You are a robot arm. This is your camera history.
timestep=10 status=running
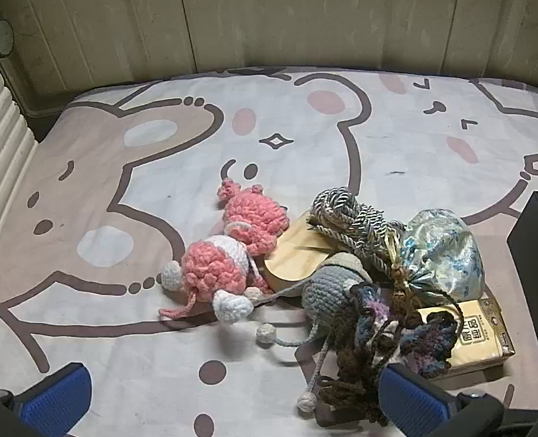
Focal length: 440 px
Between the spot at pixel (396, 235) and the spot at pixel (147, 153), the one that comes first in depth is the spot at pixel (396, 235).
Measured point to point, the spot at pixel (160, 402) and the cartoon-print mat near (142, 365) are 3.6 centimetres apart.
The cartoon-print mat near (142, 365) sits 32.9 centimetres from the camera.
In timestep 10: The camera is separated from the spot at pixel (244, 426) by 29.4 centimetres.
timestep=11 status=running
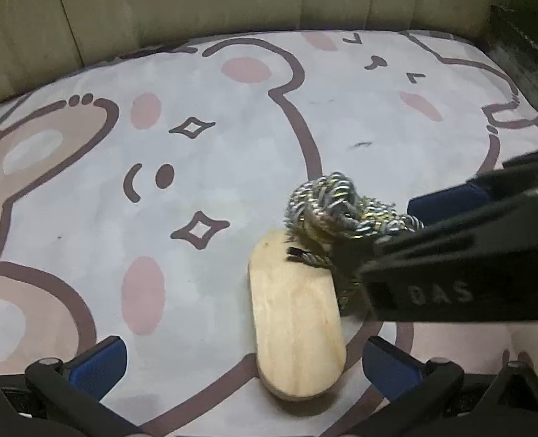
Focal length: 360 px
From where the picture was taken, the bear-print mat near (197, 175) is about 25.4 centimetres away.
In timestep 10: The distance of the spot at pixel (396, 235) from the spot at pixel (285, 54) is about 33.3 centimetres.
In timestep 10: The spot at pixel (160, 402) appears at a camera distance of 30.9 centimetres.
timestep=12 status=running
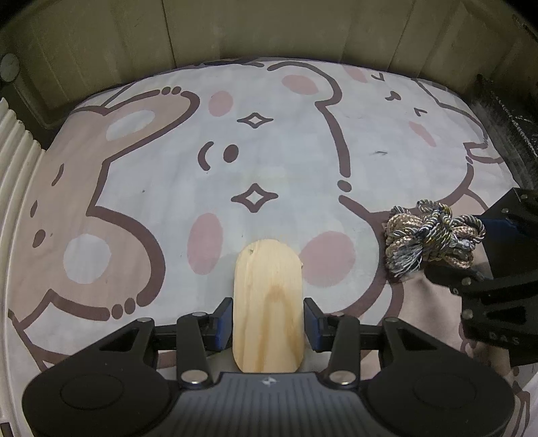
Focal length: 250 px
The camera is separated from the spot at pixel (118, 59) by 24.3 centimetres.
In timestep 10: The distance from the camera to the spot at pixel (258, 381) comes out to 31.7 centimetres.
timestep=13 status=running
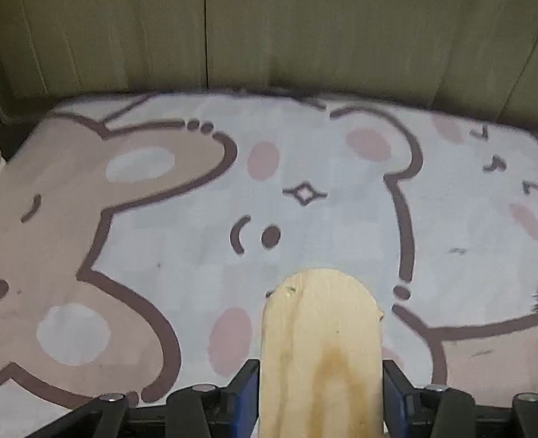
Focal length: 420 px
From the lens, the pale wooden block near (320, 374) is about 13.6 centimetres away.
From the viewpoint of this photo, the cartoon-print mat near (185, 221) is 34.0 centimetres away.
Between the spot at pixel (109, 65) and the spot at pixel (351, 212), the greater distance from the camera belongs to the spot at pixel (109, 65).
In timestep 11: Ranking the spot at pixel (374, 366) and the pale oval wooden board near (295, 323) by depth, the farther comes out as the pale oval wooden board near (295, 323).
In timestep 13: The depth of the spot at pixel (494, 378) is 25.8 centimetres.
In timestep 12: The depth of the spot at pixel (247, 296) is 14.5 centimetres.
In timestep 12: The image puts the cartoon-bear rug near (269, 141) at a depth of 23.2 centimetres.
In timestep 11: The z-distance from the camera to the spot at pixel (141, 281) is 20.6 centimetres.
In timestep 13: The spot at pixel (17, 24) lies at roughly 37.8 centimetres from the camera.
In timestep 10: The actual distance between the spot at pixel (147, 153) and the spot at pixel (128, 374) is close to 26.4 centimetres.
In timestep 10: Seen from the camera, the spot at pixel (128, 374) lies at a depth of 32.4 centimetres.
